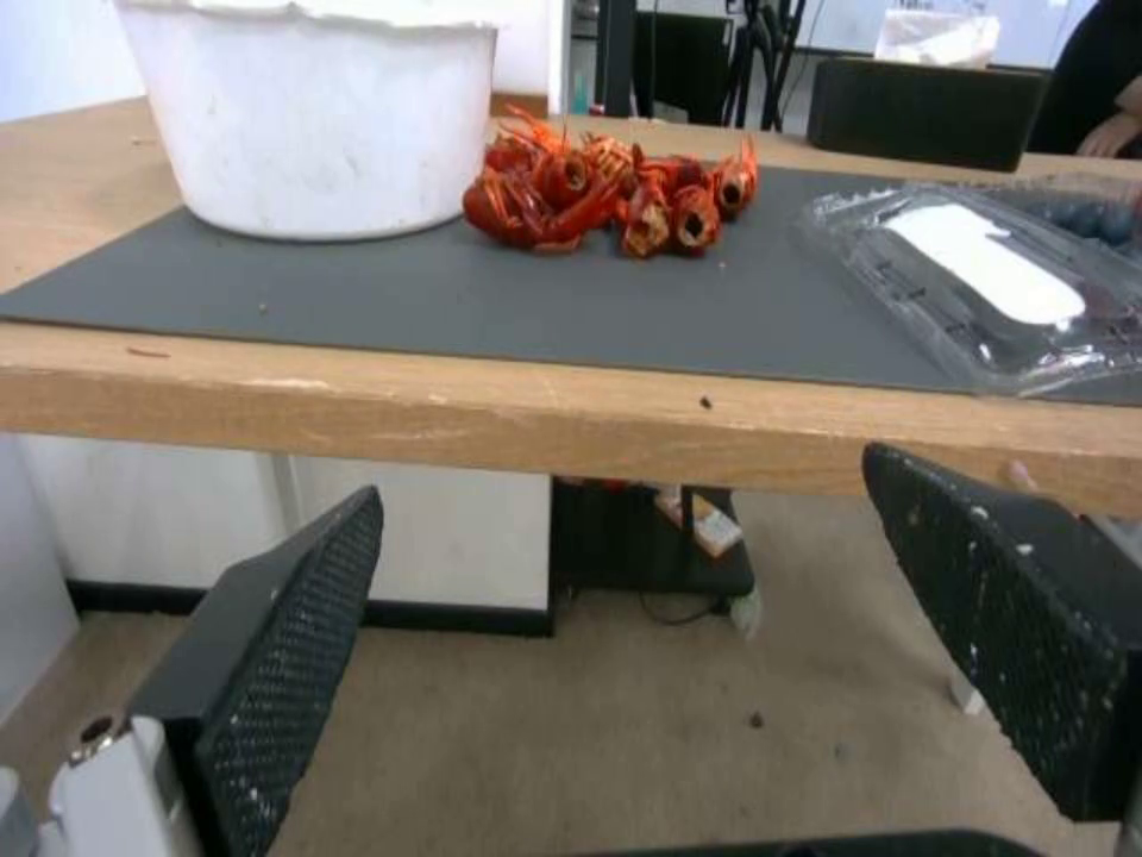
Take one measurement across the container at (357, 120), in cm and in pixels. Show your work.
Actual span ~ 17.9 cm
Opposite edges: (156, 120), (487, 120)
Apparent span = 487 - 156 = 331 px
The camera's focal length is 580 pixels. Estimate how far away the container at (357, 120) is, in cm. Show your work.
Distance = focal length * actual span / apparent span = 580 * 17.9 / 331 = 31.4 cm
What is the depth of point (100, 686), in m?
1.047
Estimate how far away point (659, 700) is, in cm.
106.9
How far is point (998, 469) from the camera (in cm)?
21.2
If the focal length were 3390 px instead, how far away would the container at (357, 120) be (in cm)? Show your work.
Distance = focal length * actual span / apparent span = 3390 * 17.9 / 331 = 183.3 cm
